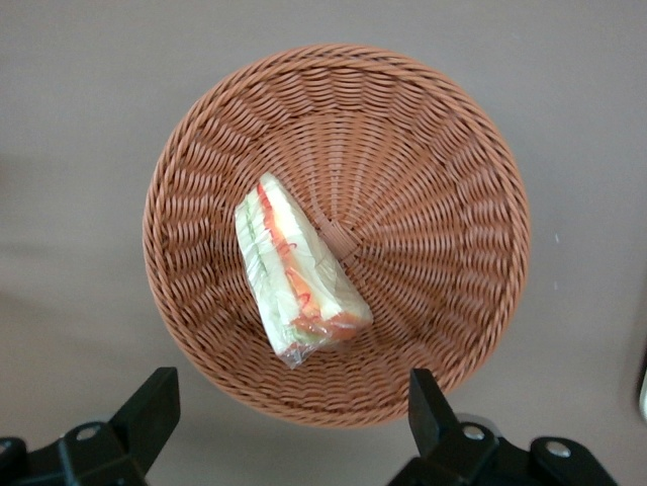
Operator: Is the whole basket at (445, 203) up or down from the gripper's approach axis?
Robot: up
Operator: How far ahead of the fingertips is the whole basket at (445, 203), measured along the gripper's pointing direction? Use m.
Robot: 0.17
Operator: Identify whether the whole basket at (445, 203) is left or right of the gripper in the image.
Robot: right
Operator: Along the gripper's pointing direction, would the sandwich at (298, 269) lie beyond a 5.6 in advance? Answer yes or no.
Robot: no
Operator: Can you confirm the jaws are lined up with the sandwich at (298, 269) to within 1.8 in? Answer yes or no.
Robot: yes
